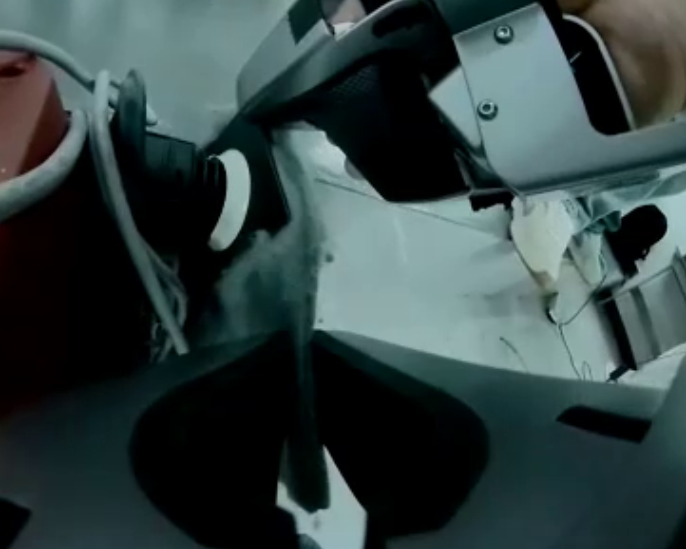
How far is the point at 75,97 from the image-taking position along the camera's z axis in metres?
0.171

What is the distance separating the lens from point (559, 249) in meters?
0.521

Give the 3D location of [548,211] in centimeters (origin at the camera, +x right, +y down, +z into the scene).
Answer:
(41.8, -10.5, 52.7)

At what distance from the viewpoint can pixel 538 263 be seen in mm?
512

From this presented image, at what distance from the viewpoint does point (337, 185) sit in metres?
0.340

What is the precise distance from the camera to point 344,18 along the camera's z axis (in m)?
0.082

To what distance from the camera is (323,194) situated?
332 millimetres

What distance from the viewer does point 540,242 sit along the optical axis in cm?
52.0

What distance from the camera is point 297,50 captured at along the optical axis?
9.1 centimetres

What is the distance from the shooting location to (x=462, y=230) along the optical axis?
0.467 meters

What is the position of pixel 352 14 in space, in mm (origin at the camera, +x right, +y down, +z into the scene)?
(7, -96, 81)
